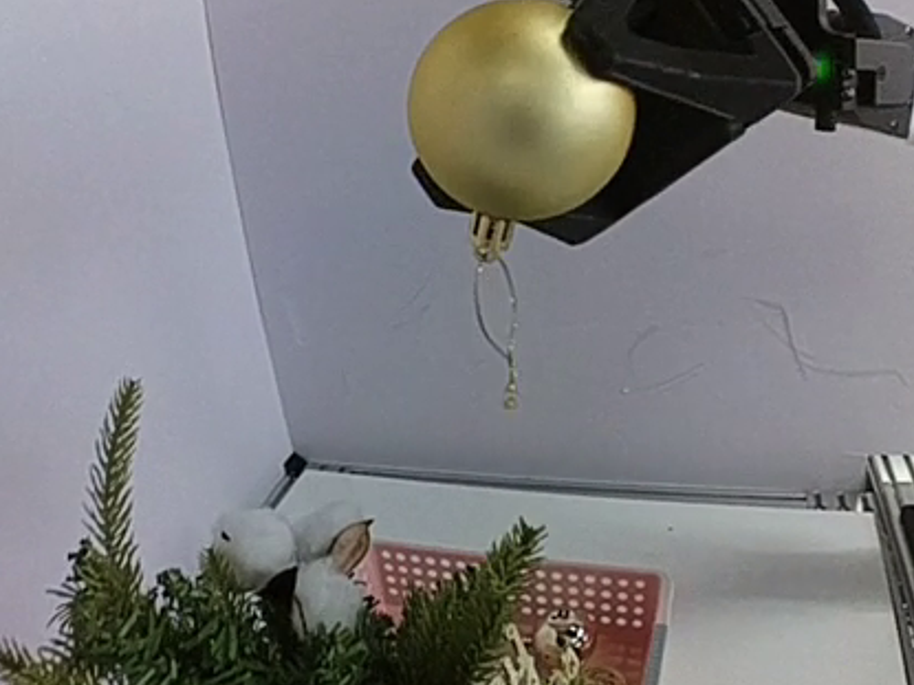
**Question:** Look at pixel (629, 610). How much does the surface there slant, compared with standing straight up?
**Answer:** 7°

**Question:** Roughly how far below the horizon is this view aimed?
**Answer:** 24°

